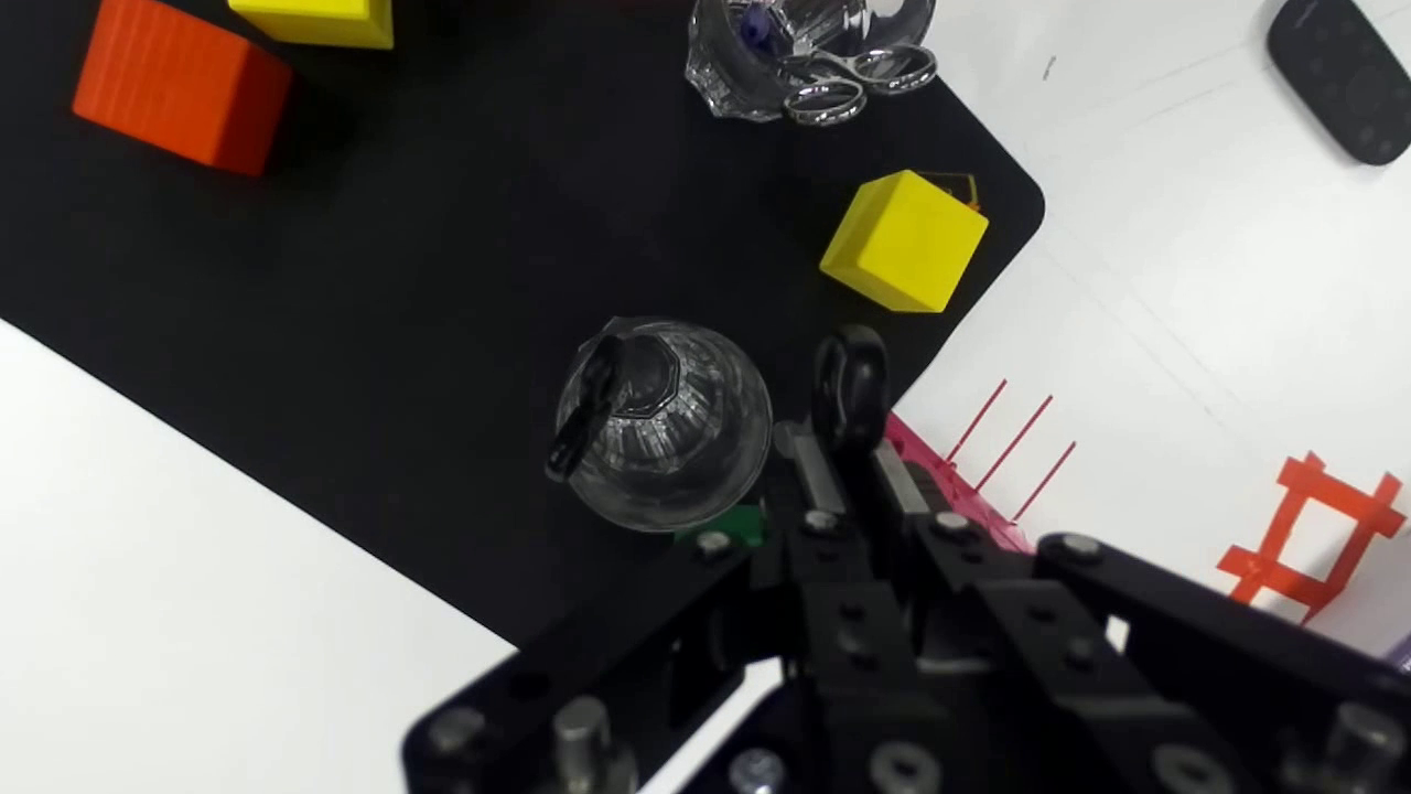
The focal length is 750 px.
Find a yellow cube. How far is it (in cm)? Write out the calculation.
Position in the image: (908, 235)
Edges: (848, 212), (963, 273)
Apparent size = sqrt((963 - 848)^2 + (273 - 212)^2) = 130 px
Real size: about 6.3 cm
Distance = focal length * real size / apparent size = 750 * 6.3 / 130 = 36.3 cm
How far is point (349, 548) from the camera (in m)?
0.379
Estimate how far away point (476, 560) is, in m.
0.392
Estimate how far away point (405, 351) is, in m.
0.365
